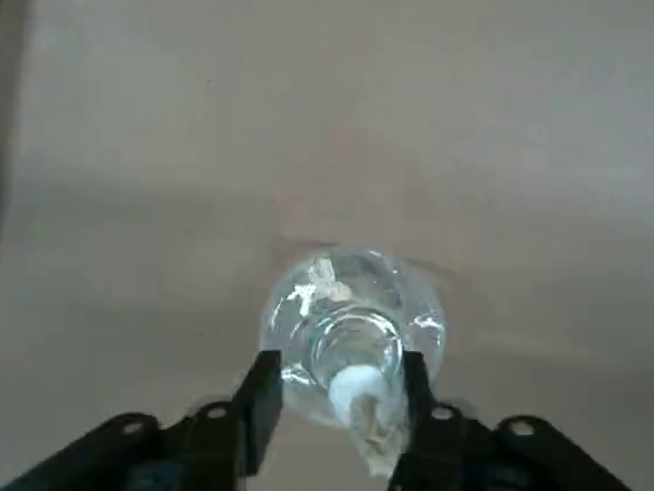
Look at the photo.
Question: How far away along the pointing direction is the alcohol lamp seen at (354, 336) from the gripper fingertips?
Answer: around 9mm

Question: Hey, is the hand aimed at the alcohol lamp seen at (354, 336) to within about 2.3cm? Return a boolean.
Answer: true

